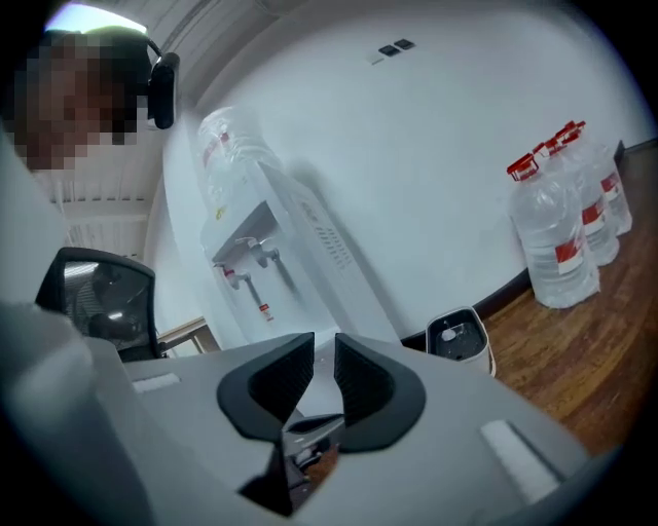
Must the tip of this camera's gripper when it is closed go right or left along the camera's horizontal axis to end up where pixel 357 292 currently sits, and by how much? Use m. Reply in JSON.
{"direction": "right", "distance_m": 0.081}

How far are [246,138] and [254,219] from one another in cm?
31.4

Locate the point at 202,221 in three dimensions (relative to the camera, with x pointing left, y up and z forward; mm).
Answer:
(661, 198, 673)

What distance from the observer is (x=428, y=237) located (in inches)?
21.43

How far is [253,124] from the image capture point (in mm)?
441

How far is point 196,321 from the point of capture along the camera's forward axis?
0.99 metres

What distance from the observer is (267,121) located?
722mm

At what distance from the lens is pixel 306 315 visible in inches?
12.39

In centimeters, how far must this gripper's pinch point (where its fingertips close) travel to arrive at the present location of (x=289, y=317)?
25.4

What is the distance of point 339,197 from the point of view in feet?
2.13

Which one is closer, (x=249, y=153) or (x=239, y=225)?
(x=239, y=225)

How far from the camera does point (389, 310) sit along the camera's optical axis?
2.065 feet

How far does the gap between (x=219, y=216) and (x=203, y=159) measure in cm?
33.0

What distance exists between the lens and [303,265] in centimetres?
27.4

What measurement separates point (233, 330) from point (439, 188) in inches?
44.92

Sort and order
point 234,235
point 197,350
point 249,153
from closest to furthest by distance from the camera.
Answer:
point 234,235
point 249,153
point 197,350

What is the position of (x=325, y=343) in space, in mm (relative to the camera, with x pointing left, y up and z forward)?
(4, -156, 264)

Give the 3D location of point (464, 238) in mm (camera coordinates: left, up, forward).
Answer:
(-539, 79, 494)

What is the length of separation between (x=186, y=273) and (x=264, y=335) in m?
0.91

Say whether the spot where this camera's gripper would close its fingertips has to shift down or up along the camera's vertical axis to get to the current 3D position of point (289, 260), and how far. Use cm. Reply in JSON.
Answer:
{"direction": "up", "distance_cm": 5.0}

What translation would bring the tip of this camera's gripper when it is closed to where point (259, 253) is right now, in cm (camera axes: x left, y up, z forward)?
(12.4, 6.4, 17.6)

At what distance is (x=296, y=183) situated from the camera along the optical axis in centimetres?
43.7

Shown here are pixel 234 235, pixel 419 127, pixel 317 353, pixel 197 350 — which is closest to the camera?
pixel 317 353

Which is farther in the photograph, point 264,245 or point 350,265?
point 350,265

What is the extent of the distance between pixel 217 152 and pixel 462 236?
909 millimetres

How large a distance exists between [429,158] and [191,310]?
195.0cm

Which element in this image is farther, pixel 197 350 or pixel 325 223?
pixel 197 350
